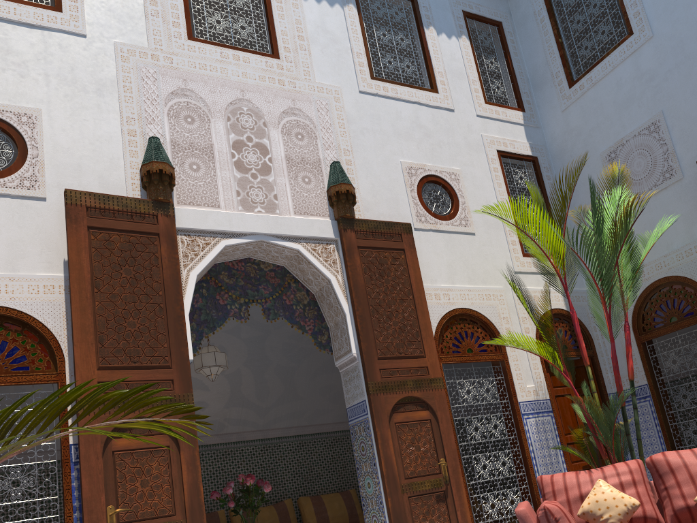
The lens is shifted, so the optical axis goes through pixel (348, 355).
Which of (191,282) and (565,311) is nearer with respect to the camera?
(191,282)

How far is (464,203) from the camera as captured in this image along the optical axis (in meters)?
4.63

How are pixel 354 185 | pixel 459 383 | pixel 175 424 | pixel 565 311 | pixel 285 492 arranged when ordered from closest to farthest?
pixel 175 424
pixel 354 185
pixel 565 311
pixel 285 492
pixel 459 383

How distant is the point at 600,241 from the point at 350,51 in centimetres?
249

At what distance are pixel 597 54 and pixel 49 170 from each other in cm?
645

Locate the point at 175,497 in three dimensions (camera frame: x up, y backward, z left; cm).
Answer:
(-71, -301, 87)

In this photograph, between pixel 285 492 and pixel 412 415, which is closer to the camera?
pixel 412 415

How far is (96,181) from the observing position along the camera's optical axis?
3353mm

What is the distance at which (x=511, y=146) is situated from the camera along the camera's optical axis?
5085 mm

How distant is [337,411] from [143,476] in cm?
340

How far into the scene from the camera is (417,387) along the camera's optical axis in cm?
386

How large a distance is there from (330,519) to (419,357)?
7.57 feet

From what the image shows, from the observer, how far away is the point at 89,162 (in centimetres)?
337

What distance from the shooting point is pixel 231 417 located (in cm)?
570

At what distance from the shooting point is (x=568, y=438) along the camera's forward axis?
14.6ft

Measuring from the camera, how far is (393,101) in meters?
4.60

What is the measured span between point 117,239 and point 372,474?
6.59 ft

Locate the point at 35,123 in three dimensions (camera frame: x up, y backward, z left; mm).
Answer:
(1277, -3282, 1722)

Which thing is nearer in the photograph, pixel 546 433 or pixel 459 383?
pixel 546 433

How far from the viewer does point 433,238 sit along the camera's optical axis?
4388 millimetres

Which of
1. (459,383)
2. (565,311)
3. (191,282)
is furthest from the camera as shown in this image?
(459,383)

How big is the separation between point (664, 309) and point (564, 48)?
8.12 feet

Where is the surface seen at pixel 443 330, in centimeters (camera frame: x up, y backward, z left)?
(18, -422, -67)
